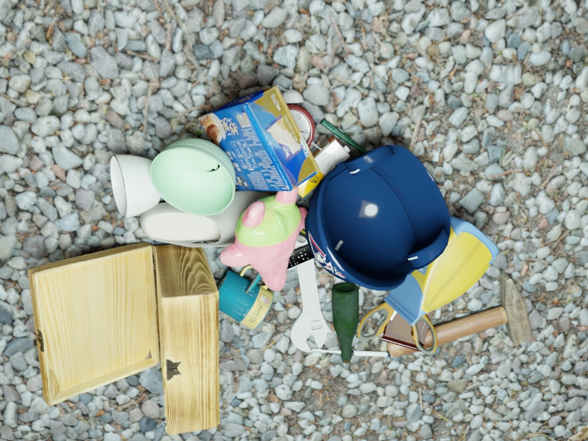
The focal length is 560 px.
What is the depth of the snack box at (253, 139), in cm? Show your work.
Edge pixels: (252, 93), (307, 193)
True span across the view ≈ 19.3 cm
Apparent span = √((307 − 252)² + (193 − 93)²) = 114 px
Distance = focal length × true span ÷ apparent span = 560 × 19.3 ÷ 114 = 94.8 cm
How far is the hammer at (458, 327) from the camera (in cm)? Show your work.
Edge pixels: (390, 355), (513, 280)
True span across the view ≈ 30.4 cm
Apparent span = √((513 − 390)² + (355 − 280)²) = 144 px
Distance = focal length × true span ÷ apparent span = 560 × 30.4 ÷ 144 = 118.2 cm
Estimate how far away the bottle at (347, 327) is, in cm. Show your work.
Edge pixels: (345, 282), (345, 363)
True span across the view ≈ 16.7 cm
Apparent span = 363 − 282 = 81 px
Distance = focal length × true span ÷ apparent span = 560 × 16.7 ÷ 81 = 115.5 cm
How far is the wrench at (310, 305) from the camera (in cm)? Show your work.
Edge pixels: (312, 259), (309, 352)
True span across the view ≈ 19.2 cm
Apparent span = √((312 − 309)² + (352 − 259)²) = 93 px
Distance = focal length × true span ÷ apparent span = 560 × 19.2 ÷ 93 = 115.6 cm
